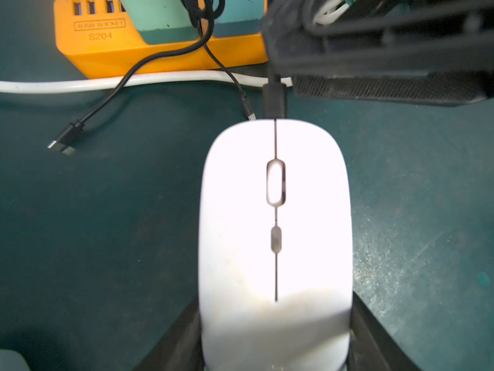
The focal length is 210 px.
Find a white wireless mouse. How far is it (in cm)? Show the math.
Pixel: (276, 240)
Edges: (199, 248), (352, 248)
Span in pixels = 352 - 199 = 153 px
Real span ~ 5.6 cm
Depth = focal length * real span / span in pixels = 210 * 5.6 / 153 = 7.7 cm
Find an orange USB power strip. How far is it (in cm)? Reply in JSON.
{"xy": [98, 40], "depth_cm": 15.0}
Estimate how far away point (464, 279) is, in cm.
18.3
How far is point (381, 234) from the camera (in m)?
0.182
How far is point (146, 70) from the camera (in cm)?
17.3
